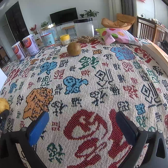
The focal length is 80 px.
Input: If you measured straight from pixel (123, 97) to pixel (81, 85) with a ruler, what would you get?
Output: approx. 9 cm
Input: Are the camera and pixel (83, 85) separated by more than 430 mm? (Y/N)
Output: N
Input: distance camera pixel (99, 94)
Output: approx. 15 cm
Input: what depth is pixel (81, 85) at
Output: approx. 18 cm
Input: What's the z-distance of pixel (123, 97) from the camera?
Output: approx. 14 cm
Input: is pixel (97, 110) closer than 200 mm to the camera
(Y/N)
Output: Y
